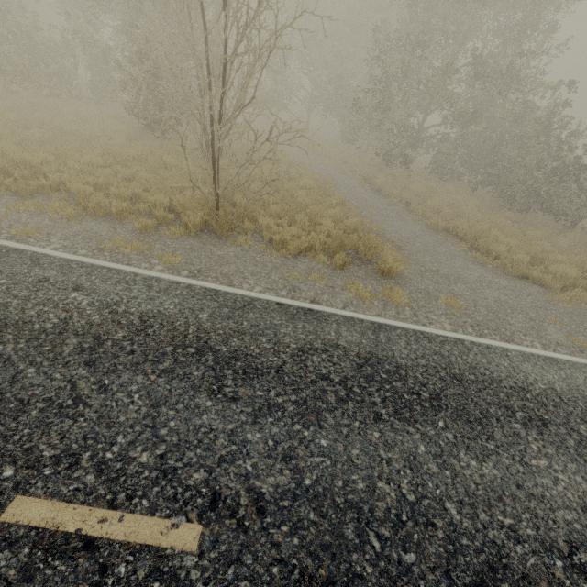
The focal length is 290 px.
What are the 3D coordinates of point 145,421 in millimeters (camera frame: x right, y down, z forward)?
(-1539, 1329, 3049)

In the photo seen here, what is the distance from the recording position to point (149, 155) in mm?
11320

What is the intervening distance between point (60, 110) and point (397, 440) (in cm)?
2034

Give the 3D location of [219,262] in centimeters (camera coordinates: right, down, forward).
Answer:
(-161, -67, 639)

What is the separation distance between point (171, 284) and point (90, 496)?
3.30 meters

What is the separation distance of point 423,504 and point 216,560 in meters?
1.99

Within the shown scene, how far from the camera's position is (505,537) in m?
2.83

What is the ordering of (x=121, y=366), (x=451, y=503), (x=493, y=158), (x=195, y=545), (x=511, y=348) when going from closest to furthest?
(x=195, y=545) → (x=451, y=503) → (x=121, y=366) → (x=511, y=348) → (x=493, y=158)

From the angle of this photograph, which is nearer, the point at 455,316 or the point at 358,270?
the point at 455,316

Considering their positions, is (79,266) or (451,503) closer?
(451,503)

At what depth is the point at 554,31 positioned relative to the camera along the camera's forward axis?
14594 millimetres

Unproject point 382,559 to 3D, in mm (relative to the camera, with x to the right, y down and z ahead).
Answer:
(760, 2264, 2494)

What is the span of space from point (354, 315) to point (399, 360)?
1193 mm

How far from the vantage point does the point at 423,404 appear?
13.1ft

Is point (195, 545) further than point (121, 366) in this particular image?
No

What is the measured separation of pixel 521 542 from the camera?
282cm

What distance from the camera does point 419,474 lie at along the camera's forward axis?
3.17 metres

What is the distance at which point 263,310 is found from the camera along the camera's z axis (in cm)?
505

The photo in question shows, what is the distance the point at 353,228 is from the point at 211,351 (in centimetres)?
673

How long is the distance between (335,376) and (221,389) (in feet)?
5.09

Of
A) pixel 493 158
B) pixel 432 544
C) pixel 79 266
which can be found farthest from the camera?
pixel 493 158

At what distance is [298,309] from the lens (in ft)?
17.4

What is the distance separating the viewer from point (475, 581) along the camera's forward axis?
2.50 meters
